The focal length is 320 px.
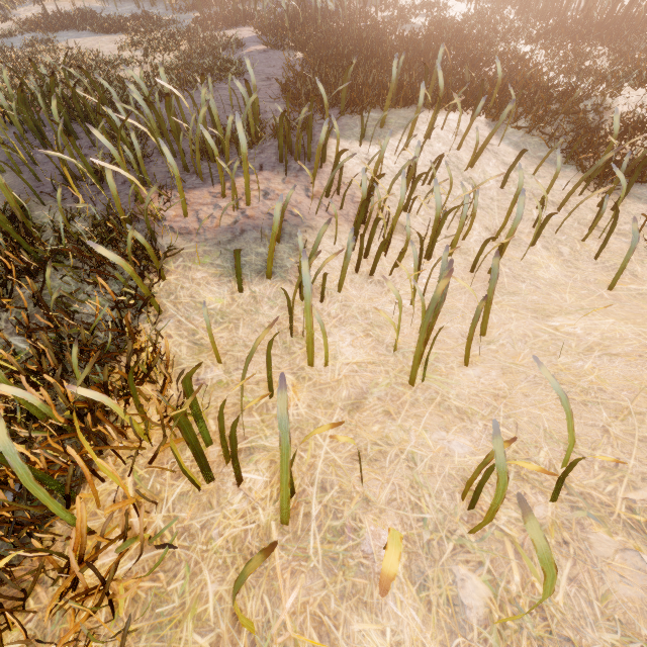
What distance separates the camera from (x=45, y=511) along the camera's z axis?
2072mm

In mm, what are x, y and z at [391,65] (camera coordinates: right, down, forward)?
(1788, -6768, 8477)

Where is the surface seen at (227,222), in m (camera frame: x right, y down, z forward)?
(-1.28, -1.35, 4.33)

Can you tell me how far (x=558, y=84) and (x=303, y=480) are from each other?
902 cm

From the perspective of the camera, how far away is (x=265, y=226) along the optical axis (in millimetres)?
4453

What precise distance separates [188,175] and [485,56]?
904 cm

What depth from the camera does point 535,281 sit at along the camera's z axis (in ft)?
14.2

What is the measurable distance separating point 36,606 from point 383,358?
284cm

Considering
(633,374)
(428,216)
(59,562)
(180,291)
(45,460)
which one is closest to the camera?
(59,562)

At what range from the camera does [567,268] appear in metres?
4.64

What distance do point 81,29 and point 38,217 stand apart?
16.8 m

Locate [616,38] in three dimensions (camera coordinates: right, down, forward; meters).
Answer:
(9.41, -9.15, 10.40)

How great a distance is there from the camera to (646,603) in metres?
1.53

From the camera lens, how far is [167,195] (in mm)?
4383

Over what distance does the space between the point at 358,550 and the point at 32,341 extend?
352cm

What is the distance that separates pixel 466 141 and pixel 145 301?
6479mm

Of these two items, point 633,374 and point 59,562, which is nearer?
point 59,562

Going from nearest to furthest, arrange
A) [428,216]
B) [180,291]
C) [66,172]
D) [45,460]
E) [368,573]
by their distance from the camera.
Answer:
[368,573] < [45,460] < [180,291] < [66,172] < [428,216]

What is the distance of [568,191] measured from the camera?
5684 millimetres

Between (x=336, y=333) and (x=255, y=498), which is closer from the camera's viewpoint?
(x=255, y=498)

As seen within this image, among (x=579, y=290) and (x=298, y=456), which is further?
(x=579, y=290)

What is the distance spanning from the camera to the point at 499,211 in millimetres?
5469

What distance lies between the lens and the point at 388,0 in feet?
51.8
